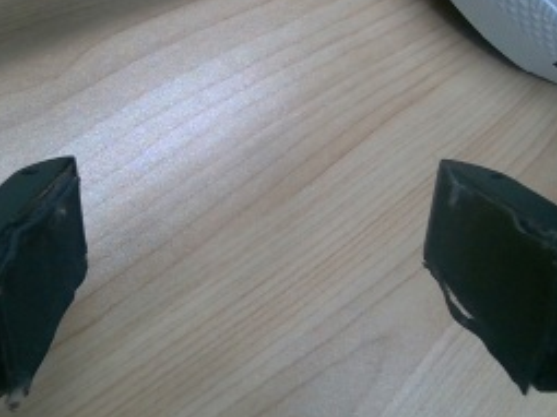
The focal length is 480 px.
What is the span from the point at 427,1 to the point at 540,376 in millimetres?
182

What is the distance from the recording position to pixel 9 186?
0.266 feet

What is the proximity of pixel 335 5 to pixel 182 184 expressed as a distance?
0.104 m

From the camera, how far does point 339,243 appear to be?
0.519 feet

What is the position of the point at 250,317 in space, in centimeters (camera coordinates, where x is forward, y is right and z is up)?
(13.8, -0.9, -3.1)

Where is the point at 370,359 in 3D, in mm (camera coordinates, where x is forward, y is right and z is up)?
(150, 27, -46)

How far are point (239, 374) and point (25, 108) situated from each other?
0.097 metres

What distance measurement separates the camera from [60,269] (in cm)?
8.7

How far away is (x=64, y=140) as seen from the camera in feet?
0.427

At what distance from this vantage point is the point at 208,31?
16.3cm

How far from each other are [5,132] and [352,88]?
121 millimetres

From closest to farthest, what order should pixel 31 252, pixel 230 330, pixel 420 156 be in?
pixel 31 252
pixel 230 330
pixel 420 156

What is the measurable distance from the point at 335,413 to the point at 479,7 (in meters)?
0.173

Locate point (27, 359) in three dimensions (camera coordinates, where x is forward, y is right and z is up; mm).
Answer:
(73, -41, -24)

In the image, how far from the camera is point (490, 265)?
0.289 feet

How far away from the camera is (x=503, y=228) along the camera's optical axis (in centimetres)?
8.4

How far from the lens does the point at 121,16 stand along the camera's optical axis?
0.492 ft

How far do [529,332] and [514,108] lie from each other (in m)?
0.162

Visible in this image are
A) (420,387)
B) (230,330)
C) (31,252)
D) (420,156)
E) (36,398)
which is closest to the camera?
(31,252)

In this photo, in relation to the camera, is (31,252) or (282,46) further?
(282,46)

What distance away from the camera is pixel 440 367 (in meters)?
0.160

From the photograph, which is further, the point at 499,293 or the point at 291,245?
the point at 291,245

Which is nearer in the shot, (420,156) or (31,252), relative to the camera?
(31,252)
